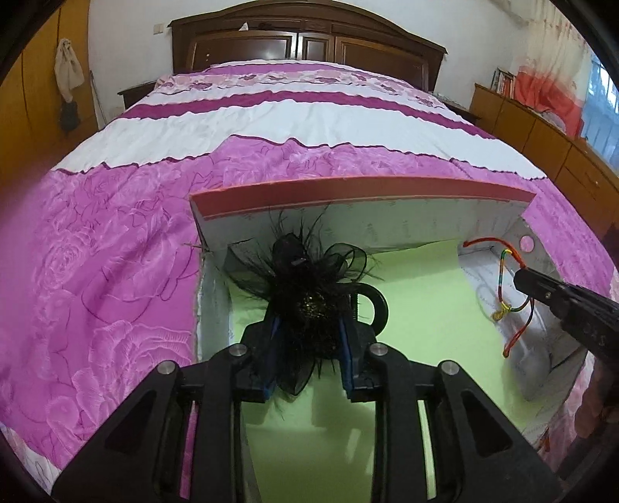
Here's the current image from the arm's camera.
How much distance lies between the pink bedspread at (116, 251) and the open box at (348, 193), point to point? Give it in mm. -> About 169 millimetres
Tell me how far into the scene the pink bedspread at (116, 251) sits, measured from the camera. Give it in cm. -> About 13.8 centimetres
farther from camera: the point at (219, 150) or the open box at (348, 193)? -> The point at (219, 150)
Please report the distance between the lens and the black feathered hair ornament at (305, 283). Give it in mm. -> About 105 millimetres
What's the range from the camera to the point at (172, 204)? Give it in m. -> About 0.189 metres
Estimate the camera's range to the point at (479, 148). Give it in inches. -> About 19.8 inches
